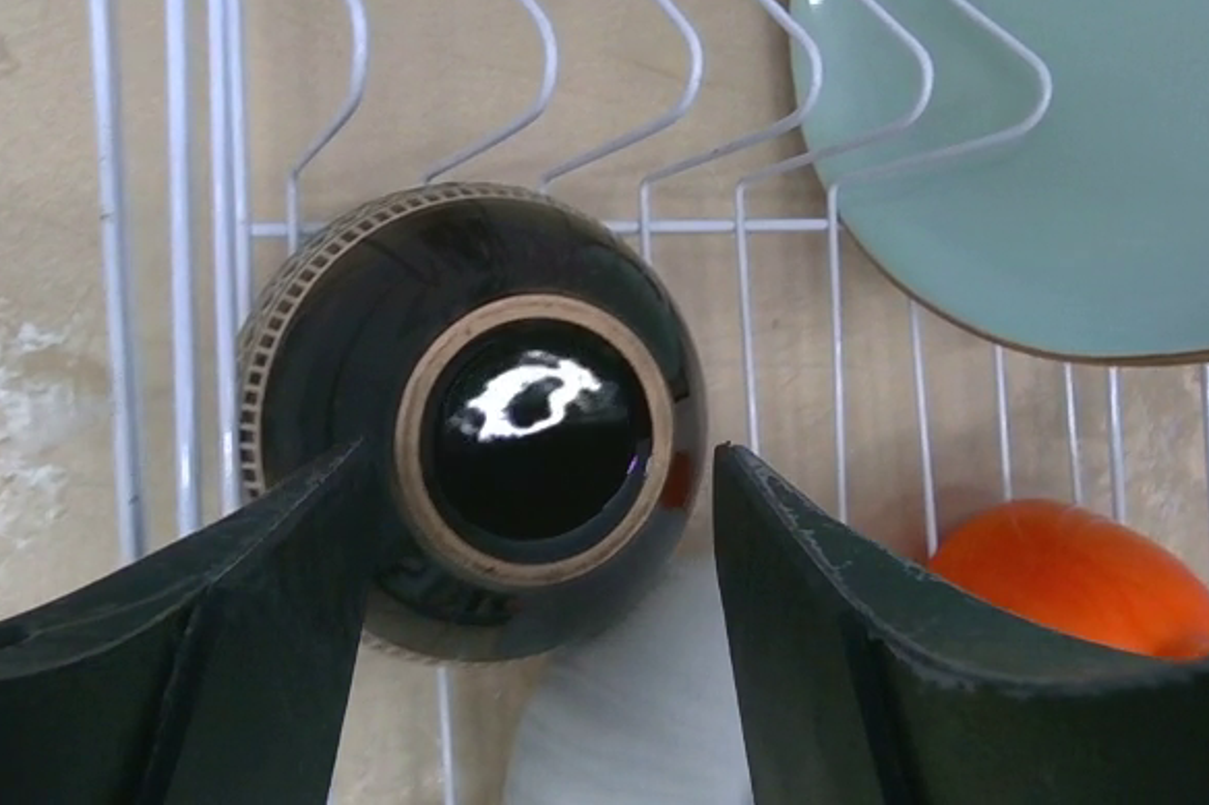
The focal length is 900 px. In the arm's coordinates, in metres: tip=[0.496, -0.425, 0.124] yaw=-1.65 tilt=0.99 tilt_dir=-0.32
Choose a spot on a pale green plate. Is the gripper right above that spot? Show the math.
Pale green plate: at (1207, 220)
Going straight down, the gripper lands at: (521, 455)
Offset right in the picture ~ 0.141 m
Offset up in the picture ~ 0.048 m
Picture right, in the arm's axes = (cos(yaw), sin(yaw)) = (cos(-1.65), sin(-1.65)) = (-0.079, -0.997)
Picture up, in the arm's axes = (-sin(yaw), cos(yaw)) = (0.997, -0.079)
Move = offset right * picture right + offset up * picture up = 0.141 * (-0.079, -0.997) + 0.048 * (0.997, -0.079) = (0.037, -0.144) m
Target = tip + move = (0.496, -0.425) + (0.037, -0.144) = (0.533, -0.569) m
Distance to move = sqrt(0.037**2 + (-0.144)**2) = 0.149 m
Lined up (within 0.02 m)? 0.149 >= 0.02, so no
